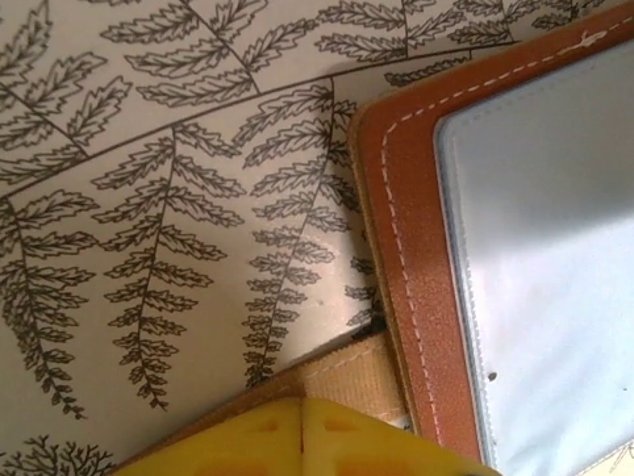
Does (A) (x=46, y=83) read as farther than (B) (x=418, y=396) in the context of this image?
No

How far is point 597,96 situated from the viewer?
0.09 m

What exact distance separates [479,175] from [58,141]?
0.06 metres

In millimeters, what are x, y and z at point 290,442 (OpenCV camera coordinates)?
(-4, 29, 73)

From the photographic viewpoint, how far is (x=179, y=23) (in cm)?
6.5

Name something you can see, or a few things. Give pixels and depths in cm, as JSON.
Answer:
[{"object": "tan strip", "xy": [353, 379], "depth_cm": 9.6}]

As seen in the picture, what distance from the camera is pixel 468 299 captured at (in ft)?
0.30

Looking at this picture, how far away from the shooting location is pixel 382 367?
0.10m

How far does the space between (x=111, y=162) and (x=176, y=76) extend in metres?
0.01

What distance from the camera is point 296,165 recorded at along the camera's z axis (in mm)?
78

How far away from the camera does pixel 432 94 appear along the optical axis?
0.08 m

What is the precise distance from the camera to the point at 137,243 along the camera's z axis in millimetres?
72

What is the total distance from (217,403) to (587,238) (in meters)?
0.08

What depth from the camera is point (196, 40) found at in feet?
0.22

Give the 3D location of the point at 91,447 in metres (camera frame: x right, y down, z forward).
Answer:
(-0.036, 0.034, 0.080)

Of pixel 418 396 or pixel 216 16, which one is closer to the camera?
pixel 216 16

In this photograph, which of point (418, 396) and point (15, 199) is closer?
point (15, 199)
